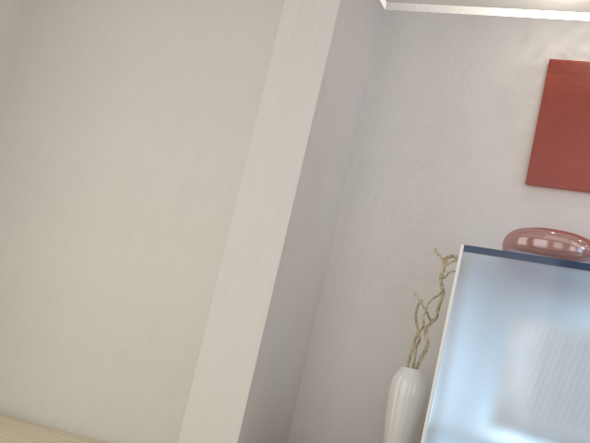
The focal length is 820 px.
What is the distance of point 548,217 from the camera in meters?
4.77

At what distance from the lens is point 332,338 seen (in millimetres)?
5079

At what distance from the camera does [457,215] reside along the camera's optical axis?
4.98 m

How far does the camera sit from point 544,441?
3.83 metres

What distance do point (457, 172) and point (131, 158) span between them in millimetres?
2365

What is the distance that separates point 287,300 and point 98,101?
2.45m

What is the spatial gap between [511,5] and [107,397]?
367cm

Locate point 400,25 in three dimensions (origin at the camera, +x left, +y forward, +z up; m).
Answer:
(-0.70, 5.45, 1.28)

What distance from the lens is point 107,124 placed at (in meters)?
6.15

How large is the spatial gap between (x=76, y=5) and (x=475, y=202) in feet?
11.6

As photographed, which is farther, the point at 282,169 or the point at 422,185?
the point at 422,185

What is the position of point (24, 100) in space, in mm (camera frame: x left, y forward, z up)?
(2055, 6505, 914)

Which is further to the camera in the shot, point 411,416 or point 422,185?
point 422,185

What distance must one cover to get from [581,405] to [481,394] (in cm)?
48

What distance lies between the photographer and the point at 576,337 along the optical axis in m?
3.90

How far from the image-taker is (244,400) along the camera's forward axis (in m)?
4.43

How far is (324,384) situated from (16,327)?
2399 mm

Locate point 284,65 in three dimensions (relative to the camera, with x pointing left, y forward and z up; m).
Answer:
(0.06, 4.86, 0.90)

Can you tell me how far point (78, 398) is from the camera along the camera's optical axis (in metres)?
5.67

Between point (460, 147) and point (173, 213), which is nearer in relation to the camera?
point (460, 147)

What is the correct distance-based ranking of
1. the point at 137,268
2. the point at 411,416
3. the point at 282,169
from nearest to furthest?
the point at 411,416 → the point at 282,169 → the point at 137,268

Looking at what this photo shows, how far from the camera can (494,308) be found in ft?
13.4

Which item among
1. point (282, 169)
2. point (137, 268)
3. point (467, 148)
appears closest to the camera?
point (282, 169)
